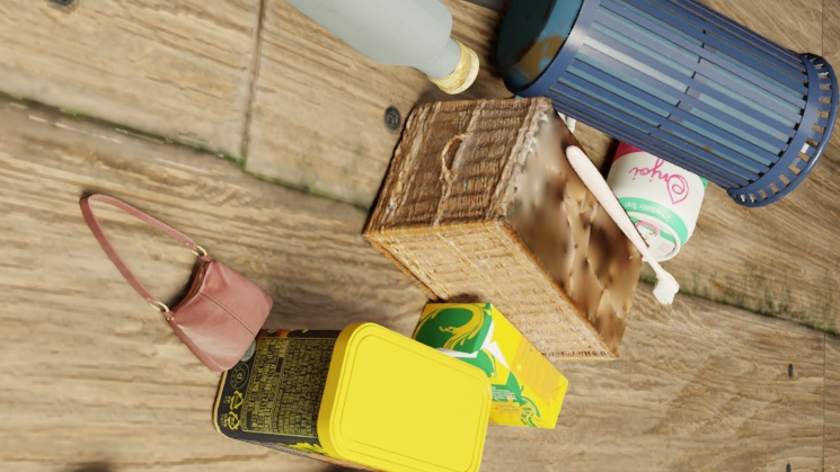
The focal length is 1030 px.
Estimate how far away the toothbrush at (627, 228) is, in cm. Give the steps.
Opposite edges: (573, 146), (672, 302)
True size parallel to the image plane ≈ 13.3 cm
Size in the image = √((672 - 573)² + (302 - 146)²) = 185 px
Depth = focal length × true size / size in the image = 1030 × 13.3 / 185 = 74.0 cm
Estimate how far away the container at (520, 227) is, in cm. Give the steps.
Opposite edges: (365, 234), (625, 236)
True size parallel to the image plane ≈ 18.8 cm
Size in the image = √((625 - 365)² + (236 - 234)²) = 260 px
Depth = focal length × true size / size in the image = 1030 × 18.8 / 260 = 74.5 cm
